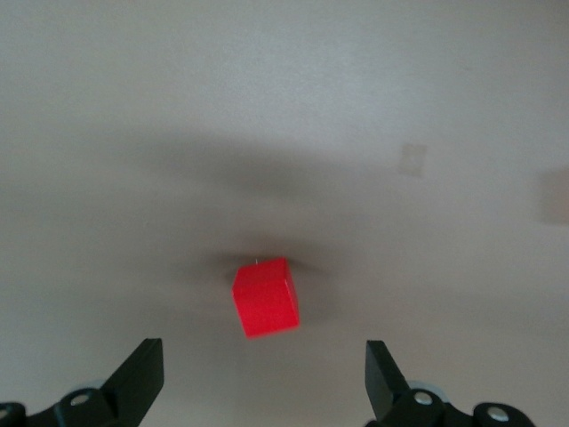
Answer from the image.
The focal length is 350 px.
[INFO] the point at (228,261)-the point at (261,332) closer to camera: the point at (261,332)
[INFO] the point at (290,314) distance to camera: 29.3 centimetres
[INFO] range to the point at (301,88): 29.7 centimetres
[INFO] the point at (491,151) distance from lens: 31.3 centimetres
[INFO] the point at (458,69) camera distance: 29.3 centimetres
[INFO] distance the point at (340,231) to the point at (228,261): 11.5 centimetres
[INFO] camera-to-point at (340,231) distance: 33.5 centimetres
